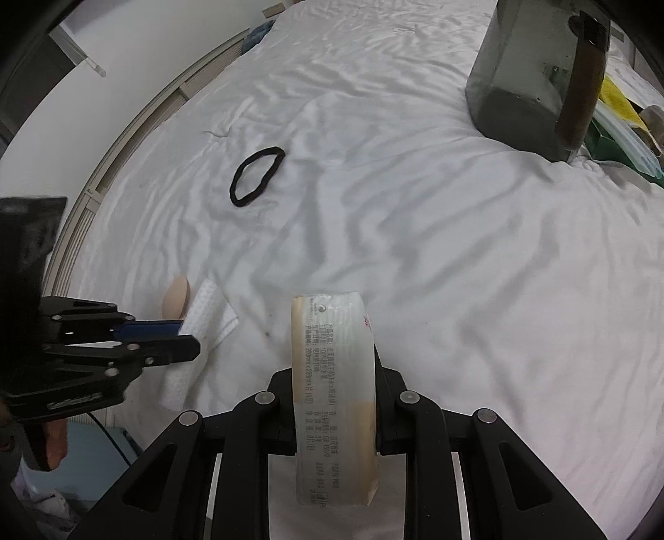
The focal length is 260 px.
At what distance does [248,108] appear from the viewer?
325 millimetres

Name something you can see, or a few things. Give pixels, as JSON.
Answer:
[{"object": "clear-wrapped tissue pack", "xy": [332, 374]}, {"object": "brown strap", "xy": [581, 83]}, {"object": "grey-green bag", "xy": [519, 83]}]

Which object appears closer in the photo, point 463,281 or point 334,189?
point 463,281

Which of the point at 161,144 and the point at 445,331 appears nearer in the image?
the point at 445,331

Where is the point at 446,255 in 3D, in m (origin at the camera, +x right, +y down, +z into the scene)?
(0.068, -0.017, 0.148)

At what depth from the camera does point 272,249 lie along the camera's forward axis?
0.195 meters

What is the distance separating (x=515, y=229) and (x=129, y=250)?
448 millimetres

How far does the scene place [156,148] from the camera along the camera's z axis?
1.379 feet

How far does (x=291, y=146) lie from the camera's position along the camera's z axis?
0.244 meters

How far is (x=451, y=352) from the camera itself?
0.127 m

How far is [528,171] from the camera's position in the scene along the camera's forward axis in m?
0.146

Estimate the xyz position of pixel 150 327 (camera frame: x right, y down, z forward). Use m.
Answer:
(-0.129, 0.030, 0.142)

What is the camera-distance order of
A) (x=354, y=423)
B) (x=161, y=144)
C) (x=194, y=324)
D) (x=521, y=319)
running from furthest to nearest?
(x=161, y=144) > (x=194, y=324) > (x=521, y=319) > (x=354, y=423)

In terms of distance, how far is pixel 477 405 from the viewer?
0.363 feet

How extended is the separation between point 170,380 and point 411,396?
0.164 m

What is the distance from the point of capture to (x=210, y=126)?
1.130 feet

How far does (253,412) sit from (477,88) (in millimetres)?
304

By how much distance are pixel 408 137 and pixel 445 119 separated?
0.163 ft
